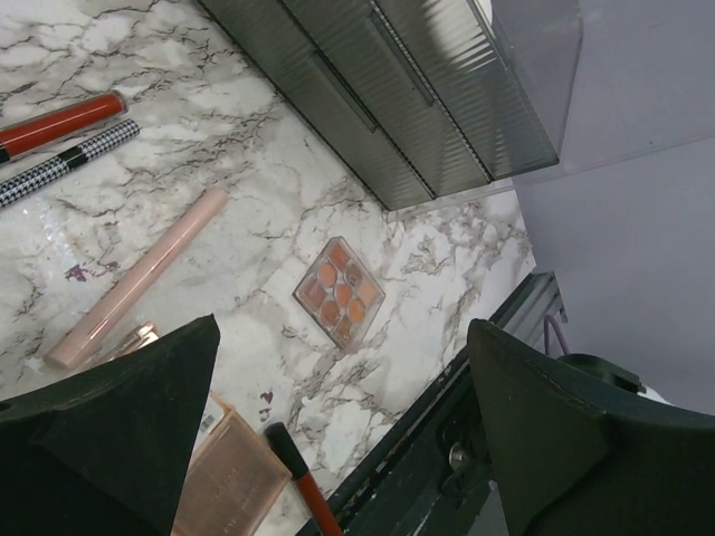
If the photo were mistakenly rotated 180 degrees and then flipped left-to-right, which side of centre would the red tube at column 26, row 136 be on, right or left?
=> left
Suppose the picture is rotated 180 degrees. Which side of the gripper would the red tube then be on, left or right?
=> right
